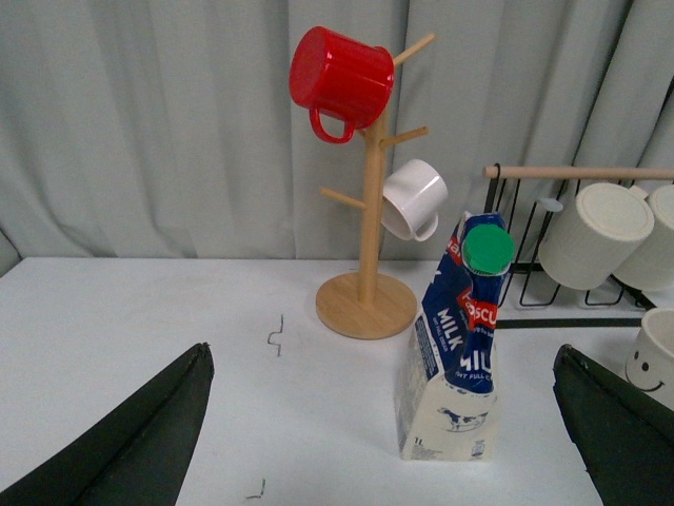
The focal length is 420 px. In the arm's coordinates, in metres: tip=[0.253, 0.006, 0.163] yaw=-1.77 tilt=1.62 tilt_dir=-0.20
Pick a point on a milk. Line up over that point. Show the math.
Milk: at (458, 348)
Spot straight below the gripper: below the image
Gap right in the image ~ 0.075 m
Gap up in the image ~ 0.139 m
Image right, in the arm's axes = (cos(yaw), sin(yaw)) = (cos(-1.77), sin(-1.77)) = (-0.198, -0.980)
Image up, in the arm's axes = (-sin(yaw), cos(yaw)) = (0.980, -0.198)
Move = gap right * image right + gap up * image up = 0.075 * (-0.198, -0.980) + 0.139 * (0.980, -0.198) = (0.121, -0.101) m
Target = tip + move = (0.253, 0.006) + (0.121, -0.101) = (0.374, -0.095) m
Length of the move = sqrt(0.121**2 + (-0.101)**2) = 0.158 m
Already lined up (within 0.02 m)? 0.158 >= 0.02, so no
